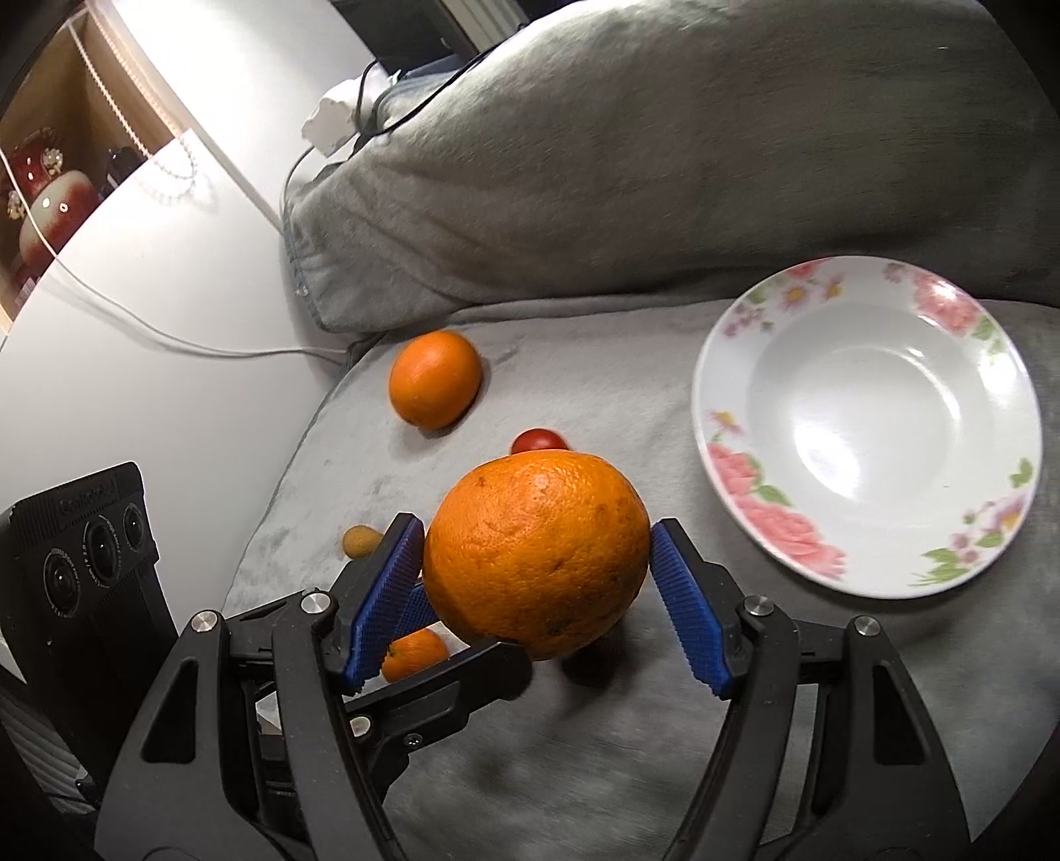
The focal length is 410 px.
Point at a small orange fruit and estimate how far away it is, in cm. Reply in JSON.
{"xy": [436, 378], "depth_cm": 27.1}
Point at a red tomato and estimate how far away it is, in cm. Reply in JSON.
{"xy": [535, 438], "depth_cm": 21.2}
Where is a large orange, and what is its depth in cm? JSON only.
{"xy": [535, 554], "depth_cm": 9.5}
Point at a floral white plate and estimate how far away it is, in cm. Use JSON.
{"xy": [866, 420], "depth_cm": 14.1}
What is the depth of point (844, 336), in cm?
16.5
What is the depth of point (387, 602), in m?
0.084
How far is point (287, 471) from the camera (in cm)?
39.9
